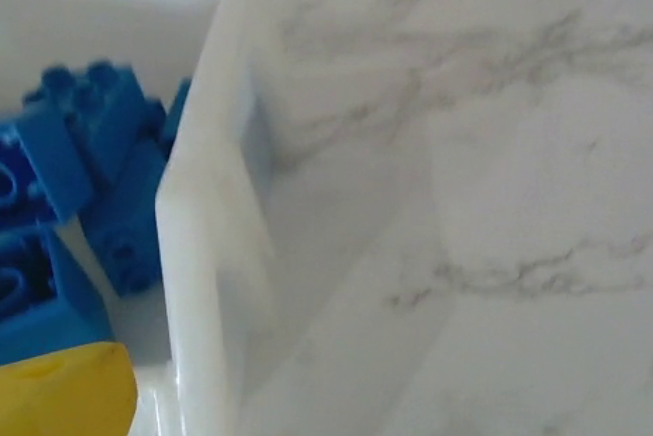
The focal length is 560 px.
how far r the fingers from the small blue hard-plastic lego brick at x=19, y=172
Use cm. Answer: Approximately 13.1 centimeters.
